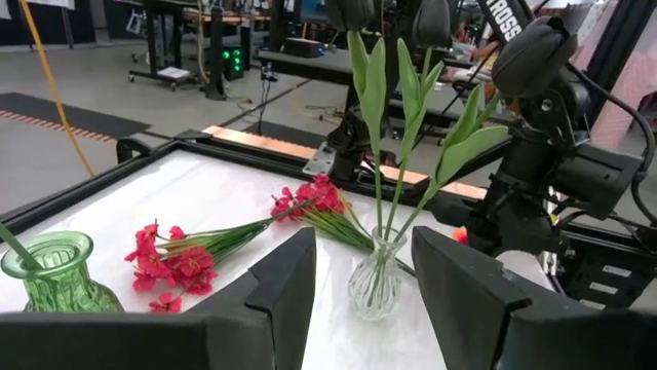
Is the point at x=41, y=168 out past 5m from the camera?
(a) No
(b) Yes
a
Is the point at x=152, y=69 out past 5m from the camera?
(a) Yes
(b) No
b
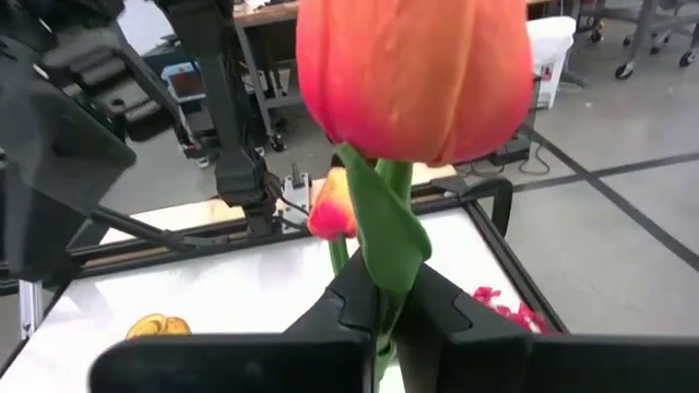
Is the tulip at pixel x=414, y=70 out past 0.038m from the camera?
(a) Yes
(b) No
a
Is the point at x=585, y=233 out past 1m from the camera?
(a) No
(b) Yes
b
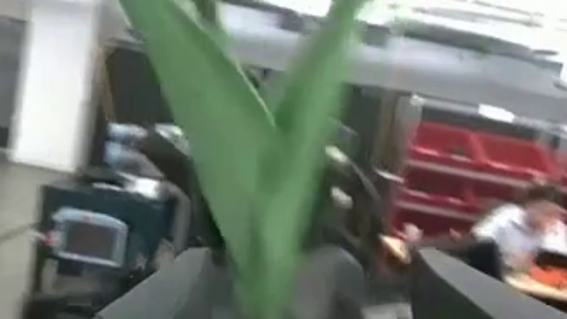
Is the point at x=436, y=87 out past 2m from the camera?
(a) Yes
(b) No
a
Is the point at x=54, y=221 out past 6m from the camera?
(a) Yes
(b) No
b
